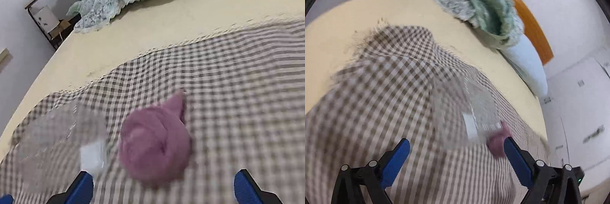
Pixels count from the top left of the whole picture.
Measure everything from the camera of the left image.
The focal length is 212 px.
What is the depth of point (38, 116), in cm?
36.3
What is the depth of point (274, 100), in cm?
20.4
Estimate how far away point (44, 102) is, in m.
0.392
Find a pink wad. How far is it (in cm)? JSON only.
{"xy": [154, 150], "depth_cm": 19.5}
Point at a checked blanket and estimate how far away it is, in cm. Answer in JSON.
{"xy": [285, 95], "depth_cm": 20.0}
